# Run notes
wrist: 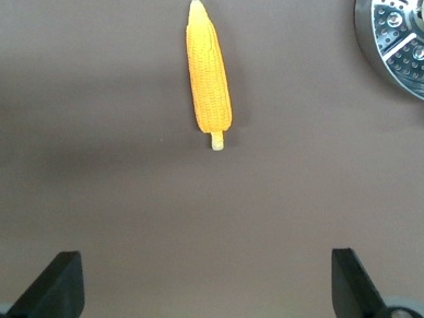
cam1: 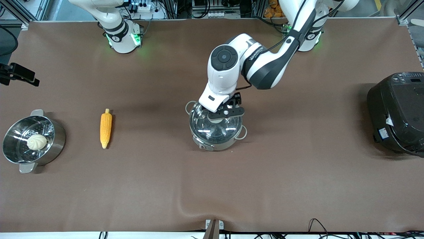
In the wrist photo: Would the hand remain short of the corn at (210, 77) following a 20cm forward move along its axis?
yes
